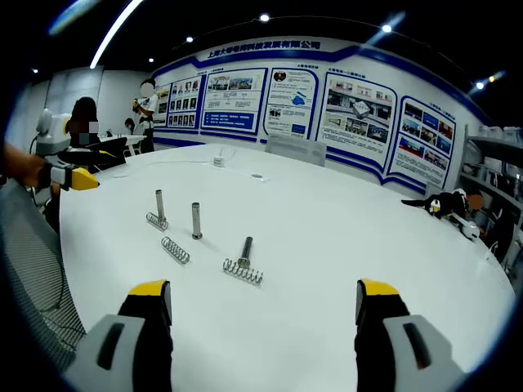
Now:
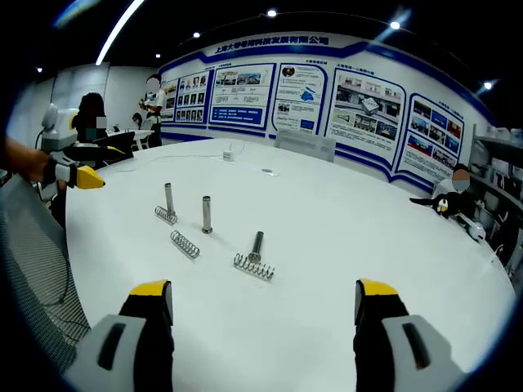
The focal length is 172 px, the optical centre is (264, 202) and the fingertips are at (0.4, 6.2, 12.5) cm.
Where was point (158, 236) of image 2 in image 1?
[150, 242]
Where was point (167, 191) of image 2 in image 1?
[157, 198]
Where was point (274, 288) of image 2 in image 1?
[265, 292]
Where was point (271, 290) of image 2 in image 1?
[263, 294]
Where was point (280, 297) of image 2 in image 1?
[273, 300]
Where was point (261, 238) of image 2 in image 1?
[251, 243]
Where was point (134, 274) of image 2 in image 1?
[129, 277]
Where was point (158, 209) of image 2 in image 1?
[150, 215]
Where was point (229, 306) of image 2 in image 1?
[220, 310]
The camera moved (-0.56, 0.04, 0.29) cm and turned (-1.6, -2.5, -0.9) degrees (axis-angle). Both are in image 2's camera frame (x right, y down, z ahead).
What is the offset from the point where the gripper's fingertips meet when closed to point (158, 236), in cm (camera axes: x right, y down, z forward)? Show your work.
In image 1: (150, 242)
Lens distortion: too large to triangulate
Depth by eye ≈ 22.1 cm
Right of the camera ≈ -15.9 cm
Down from the camera ≈ 5.2 cm
Offset = (right, down, depth) - fingertips = (-15.9, 5.2, 22.1) - (0.4, 6.2, 12.5) = (-16.3, -1.0, 9.6) cm
Would the fingertips close on that exact spot? no
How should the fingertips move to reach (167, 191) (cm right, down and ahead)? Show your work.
In image 1: (157, 198)
Lens distortion: too large to triangulate
Depth by eye ≈ 25.5 cm
Right of the camera ≈ -16.3 cm
Down from the camera ≈ -1.8 cm
Offset = (right, down, depth) - fingertips = (-16.3, -1.8, 25.5) - (0.4, 6.2, 12.5) = (-16.7, -8.0, 13.0) cm
Would the fingertips close on that exact spot? no
